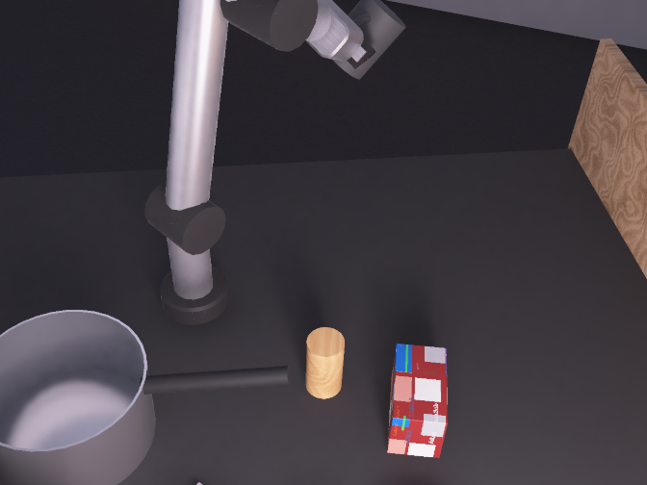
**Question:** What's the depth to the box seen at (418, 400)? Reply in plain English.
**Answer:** Roughly 0.953 meters from the viewpoint.

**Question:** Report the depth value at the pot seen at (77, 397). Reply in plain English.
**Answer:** I'd say 1.029 meters.

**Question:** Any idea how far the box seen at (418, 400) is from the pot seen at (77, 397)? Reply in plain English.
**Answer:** ~0.437 meters

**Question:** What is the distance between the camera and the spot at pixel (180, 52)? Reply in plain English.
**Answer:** It's 0.898 meters away.

